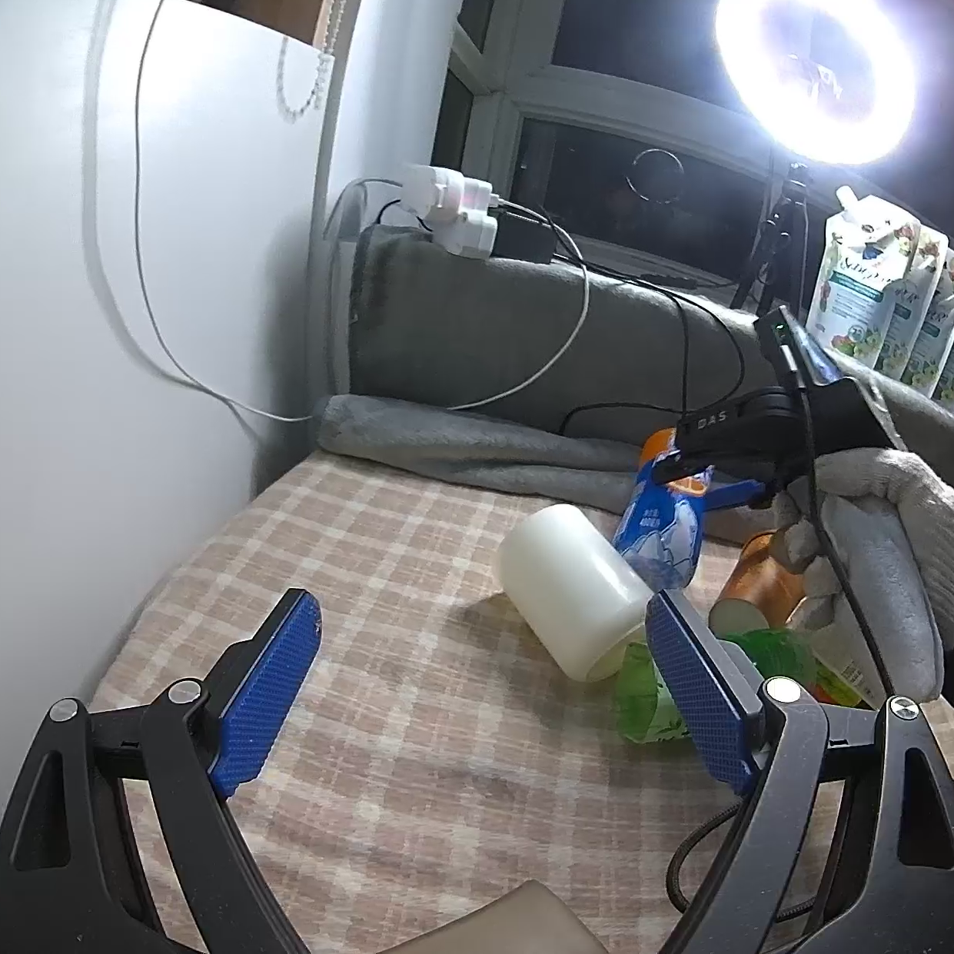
Please work out how wide the white cup at 567,580 is.
About 6.8 centimetres
